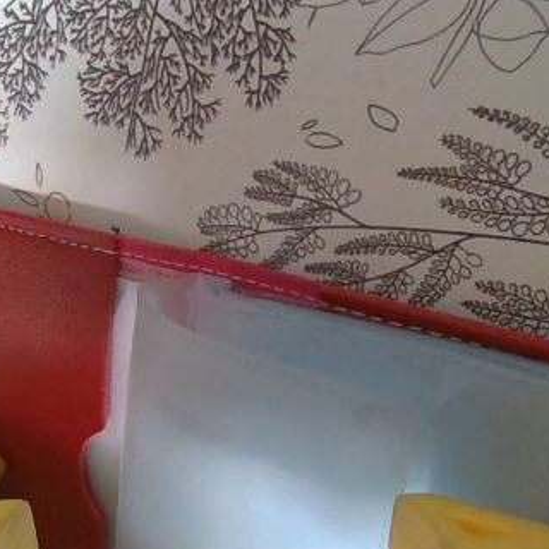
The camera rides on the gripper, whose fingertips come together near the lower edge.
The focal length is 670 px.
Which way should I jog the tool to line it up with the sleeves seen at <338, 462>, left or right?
right
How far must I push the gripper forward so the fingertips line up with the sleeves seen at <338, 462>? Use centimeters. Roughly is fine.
2
